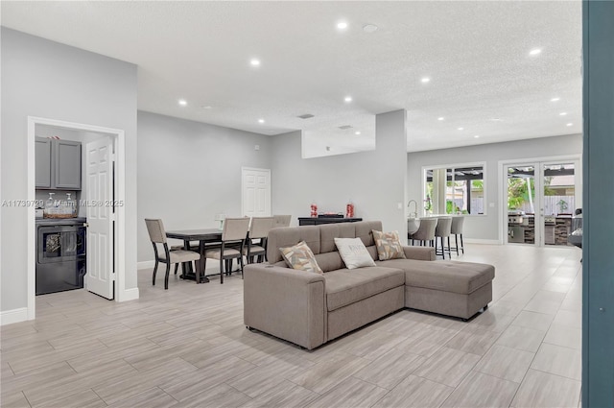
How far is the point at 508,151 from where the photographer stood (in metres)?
9.97

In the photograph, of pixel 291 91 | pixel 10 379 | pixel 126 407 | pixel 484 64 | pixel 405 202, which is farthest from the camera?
pixel 405 202

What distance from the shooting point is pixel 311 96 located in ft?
19.2

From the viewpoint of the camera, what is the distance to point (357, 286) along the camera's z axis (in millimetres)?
3172

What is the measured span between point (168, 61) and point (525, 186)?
374 inches

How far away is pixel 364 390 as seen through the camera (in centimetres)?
220

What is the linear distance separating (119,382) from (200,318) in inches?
52.7

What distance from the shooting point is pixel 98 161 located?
472 centimetres

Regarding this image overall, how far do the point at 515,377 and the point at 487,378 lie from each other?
19cm

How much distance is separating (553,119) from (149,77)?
25.5 ft

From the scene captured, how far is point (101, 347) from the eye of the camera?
2.93m

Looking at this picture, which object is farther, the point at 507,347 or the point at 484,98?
the point at 484,98

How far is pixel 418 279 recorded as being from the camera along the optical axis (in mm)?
3734

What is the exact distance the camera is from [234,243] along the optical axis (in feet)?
20.0

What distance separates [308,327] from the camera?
2746mm

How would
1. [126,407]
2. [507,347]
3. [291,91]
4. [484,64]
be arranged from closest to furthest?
[126,407]
[507,347]
[484,64]
[291,91]

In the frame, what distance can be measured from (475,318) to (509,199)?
7.68 m

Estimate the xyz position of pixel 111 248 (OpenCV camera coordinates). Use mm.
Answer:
(-2425, 548, 4414)

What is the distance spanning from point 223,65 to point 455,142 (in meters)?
7.67

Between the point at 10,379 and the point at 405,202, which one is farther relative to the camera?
the point at 405,202

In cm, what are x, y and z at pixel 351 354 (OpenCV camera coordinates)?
(34, 115, 271)

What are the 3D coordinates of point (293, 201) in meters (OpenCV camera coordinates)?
(-0.34, -0.07, 8.73)

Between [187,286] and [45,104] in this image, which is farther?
[187,286]
